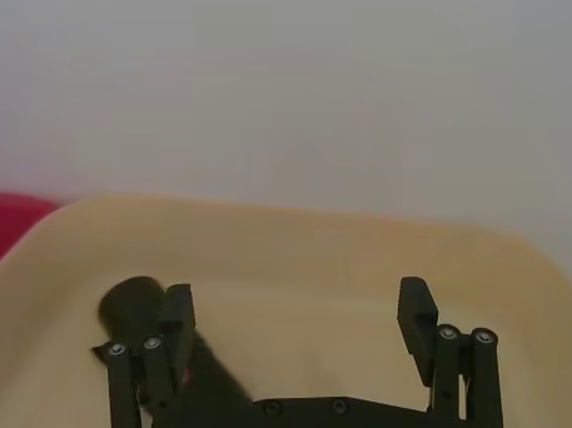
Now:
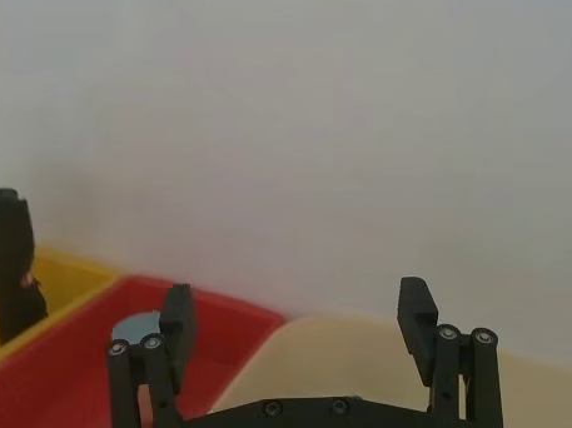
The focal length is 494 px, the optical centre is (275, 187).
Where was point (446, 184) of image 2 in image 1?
[196, 35]
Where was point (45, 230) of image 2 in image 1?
out of view
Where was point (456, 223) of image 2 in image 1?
[215, 80]
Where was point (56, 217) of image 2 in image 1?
out of view
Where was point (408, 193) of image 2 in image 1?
[160, 51]
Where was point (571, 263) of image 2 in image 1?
[330, 107]
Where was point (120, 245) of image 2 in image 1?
out of view
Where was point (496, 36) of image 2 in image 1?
out of view
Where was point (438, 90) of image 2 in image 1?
out of view
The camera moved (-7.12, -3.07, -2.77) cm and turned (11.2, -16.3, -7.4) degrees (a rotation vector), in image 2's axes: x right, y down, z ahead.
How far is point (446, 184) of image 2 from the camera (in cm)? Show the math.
Match in image 1: (196, 35)
Lens distortion: small
Corrected for the turn = (196, 35) rotated by (-11.2, 16.3, 7.4) degrees = (351, 137)
Shift in x = 351 - 446 = -95 px
Pixels from centre = 351 - 275 = 76 px
Depth = (focal length × move right - pixels from centre × move ahead) / shift = (494 × (-7.12) - 76 × (-2.77)) / (-95) = (-3517.28 - (-210.52)) / (-95) = -3306.76 / (-95) = 34.8 cm
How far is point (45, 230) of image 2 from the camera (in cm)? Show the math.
Match in image 1: out of view, so can't triangulate
Depth ≈ 61.5 cm
